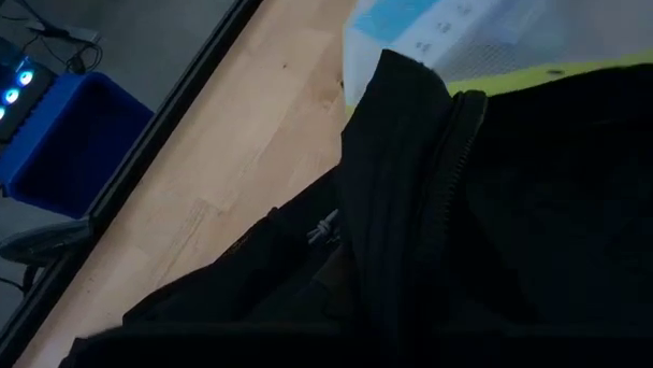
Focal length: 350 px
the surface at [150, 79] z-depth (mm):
1959
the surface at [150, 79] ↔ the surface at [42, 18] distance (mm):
1079
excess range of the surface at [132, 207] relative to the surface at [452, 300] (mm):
335
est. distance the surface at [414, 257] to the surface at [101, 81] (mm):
1390
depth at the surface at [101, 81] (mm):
1174
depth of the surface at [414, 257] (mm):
78
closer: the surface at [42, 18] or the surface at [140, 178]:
surface at [140, 178]
